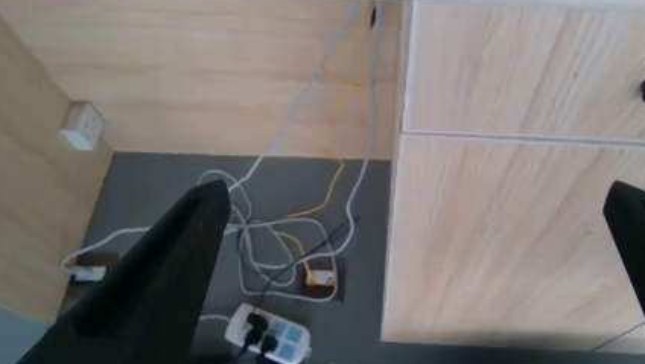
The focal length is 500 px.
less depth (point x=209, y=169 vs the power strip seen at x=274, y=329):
The power strip seen at x=274, y=329.
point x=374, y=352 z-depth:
104.0 centimetres.
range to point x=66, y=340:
8.6 centimetres.
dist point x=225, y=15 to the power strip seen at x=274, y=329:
60.9 centimetres.
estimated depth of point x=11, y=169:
101.8 centimetres.
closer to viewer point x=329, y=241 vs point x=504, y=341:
Point x=504, y=341.
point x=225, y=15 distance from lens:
92.5 centimetres.
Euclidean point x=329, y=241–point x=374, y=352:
26.3 centimetres.
